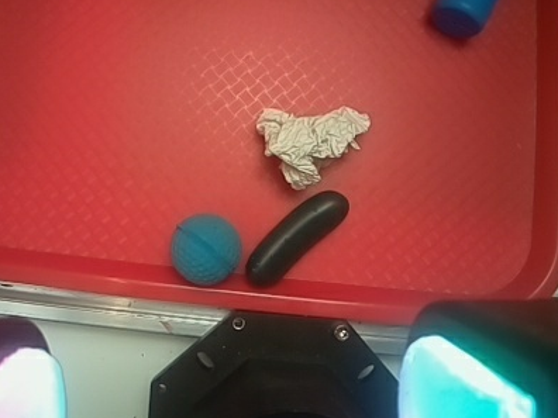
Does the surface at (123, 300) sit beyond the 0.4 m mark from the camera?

No

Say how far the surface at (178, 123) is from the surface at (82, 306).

0.133 m

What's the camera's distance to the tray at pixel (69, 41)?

0.284 m

